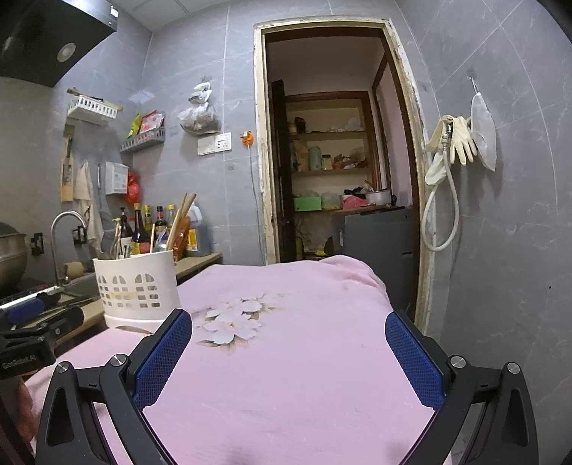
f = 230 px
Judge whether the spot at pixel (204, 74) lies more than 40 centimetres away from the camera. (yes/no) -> Yes.
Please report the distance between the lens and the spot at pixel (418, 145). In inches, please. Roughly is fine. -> 35
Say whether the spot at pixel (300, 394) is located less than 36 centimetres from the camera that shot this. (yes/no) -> Yes.
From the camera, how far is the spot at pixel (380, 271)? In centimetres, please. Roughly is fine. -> 130
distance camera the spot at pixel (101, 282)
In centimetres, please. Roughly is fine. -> 32
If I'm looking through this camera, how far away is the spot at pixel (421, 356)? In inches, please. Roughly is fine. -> 3
